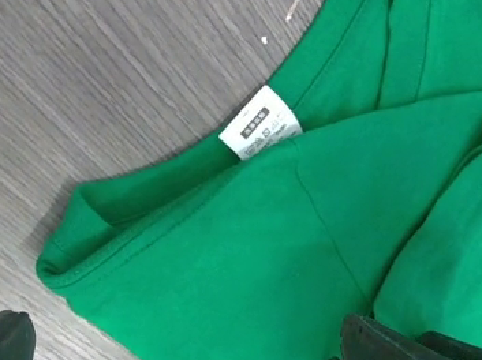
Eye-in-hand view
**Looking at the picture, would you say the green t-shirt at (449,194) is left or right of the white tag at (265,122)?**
Right.

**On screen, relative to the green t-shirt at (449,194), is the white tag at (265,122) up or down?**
Up.

